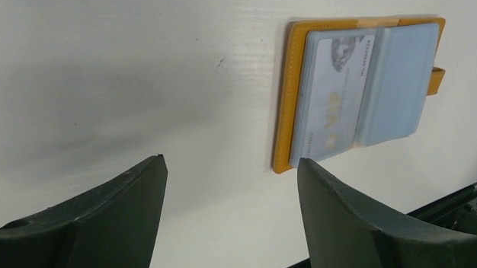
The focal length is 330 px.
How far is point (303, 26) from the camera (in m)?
0.193
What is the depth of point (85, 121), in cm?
15.6
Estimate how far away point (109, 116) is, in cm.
16.1
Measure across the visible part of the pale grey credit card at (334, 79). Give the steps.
Real size ≈ 9.1 cm
Edge pixels: (322, 158), (342, 30)
Apparent size = sqrt((342 - 322)^2 + (158 - 30)^2) = 130 px
